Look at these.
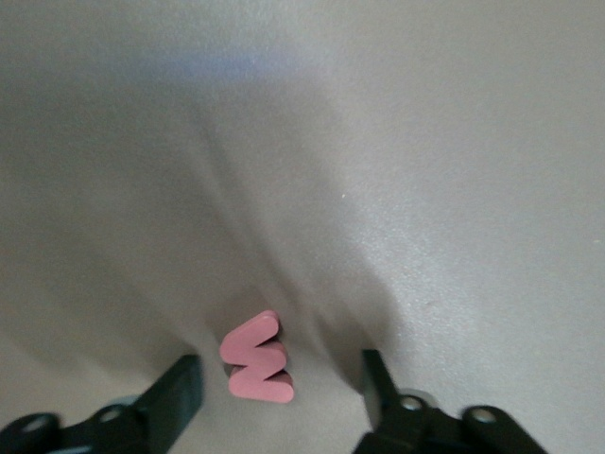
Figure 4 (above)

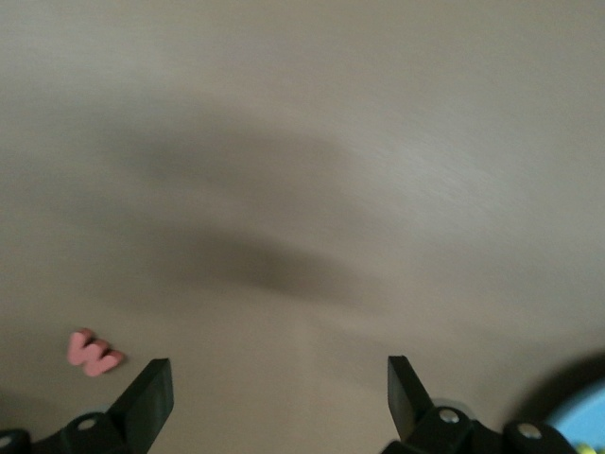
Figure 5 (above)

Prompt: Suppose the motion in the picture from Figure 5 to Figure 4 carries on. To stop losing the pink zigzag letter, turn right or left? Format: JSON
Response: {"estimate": "right"}

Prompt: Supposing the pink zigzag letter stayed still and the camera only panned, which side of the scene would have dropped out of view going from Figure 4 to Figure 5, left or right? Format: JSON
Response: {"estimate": "left"}

